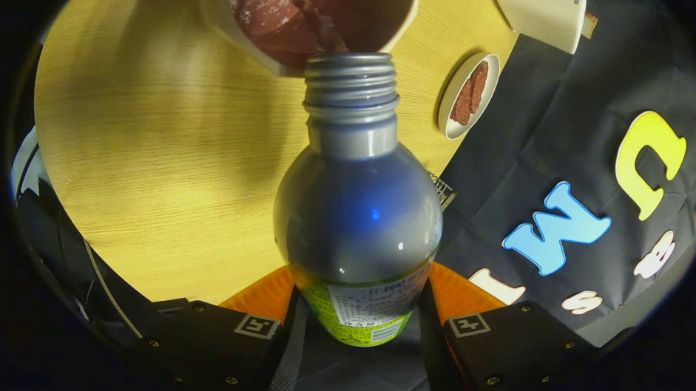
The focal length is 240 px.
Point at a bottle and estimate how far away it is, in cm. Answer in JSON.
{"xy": [358, 213], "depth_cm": 7.0}
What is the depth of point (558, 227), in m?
0.589
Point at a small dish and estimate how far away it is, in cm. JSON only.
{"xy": [453, 130], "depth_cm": 50.6}
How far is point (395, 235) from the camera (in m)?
0.072
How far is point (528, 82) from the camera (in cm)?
57.9
